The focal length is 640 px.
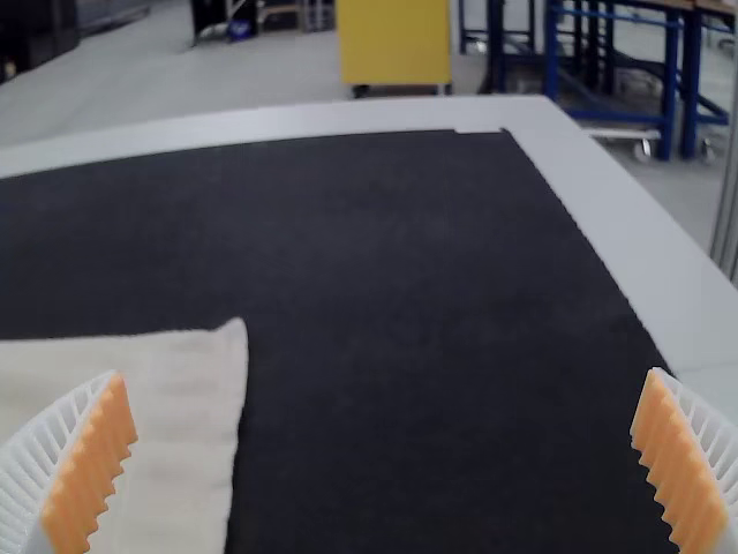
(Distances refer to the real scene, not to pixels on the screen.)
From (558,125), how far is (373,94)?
9.931 ft

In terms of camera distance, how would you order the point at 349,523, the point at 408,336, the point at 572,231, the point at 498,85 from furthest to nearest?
the point at 498,85
the point at 572,231
the point at 408,336
the point at 349,523

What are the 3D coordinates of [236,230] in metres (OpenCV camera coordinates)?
(-0.141, -0.061, 0.624)

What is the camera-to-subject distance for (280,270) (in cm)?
54.8

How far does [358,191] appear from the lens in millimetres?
699

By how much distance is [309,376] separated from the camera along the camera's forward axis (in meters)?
0.421

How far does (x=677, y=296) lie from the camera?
490 mm

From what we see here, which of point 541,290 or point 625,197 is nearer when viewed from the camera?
point 541,290

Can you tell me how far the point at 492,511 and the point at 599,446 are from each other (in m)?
0.083

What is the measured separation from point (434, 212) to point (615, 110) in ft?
9.752

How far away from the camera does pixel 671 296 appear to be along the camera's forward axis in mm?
490

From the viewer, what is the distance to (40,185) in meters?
0.806

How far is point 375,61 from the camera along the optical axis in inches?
141.50

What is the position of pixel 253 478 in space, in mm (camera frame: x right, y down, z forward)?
(-71, 106, 341)

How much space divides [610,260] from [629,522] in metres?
0.305

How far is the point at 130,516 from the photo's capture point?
30.8 cm

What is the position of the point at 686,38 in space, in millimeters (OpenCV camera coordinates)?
(1666, -1362, 2772)

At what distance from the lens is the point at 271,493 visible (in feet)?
1.087

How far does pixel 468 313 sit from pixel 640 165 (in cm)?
278.2

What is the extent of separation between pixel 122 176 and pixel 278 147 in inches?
8.79

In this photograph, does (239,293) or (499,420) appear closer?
(499,420)

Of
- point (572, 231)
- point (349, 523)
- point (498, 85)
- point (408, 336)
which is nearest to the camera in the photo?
point (349, 523)

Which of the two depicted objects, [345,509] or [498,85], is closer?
[345,509]
